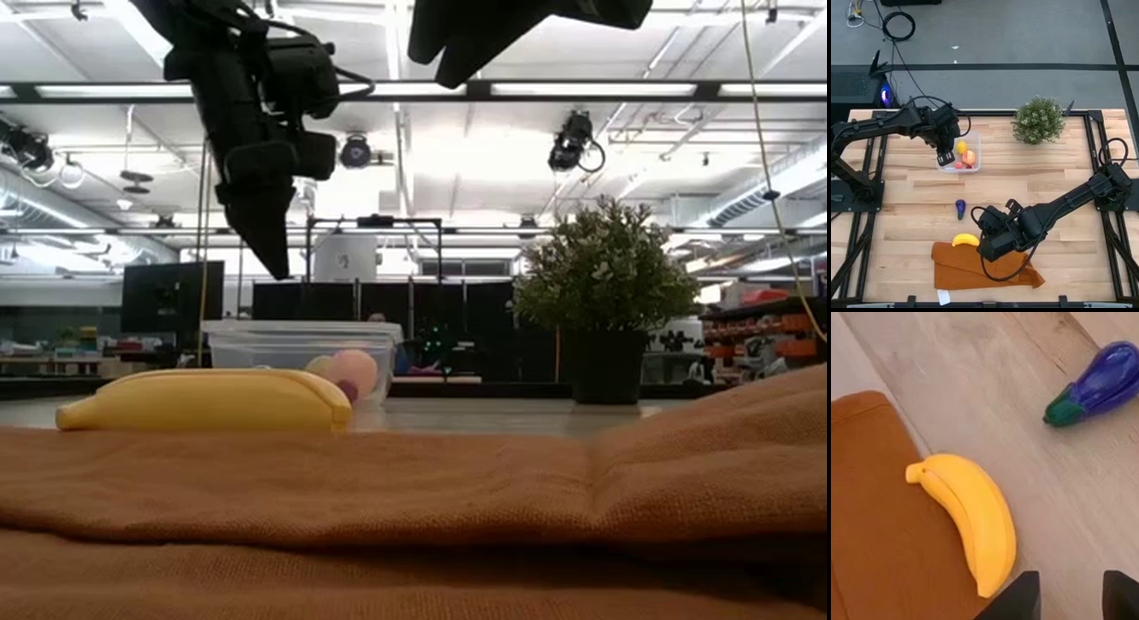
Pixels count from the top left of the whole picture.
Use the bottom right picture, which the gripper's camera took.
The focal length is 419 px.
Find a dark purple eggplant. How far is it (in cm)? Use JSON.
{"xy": [1100, 382], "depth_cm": 26.2}
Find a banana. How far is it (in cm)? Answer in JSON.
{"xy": [973, 519], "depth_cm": 25.1}
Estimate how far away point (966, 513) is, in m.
0.252
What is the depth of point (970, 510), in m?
0.251
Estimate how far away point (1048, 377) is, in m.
0.295
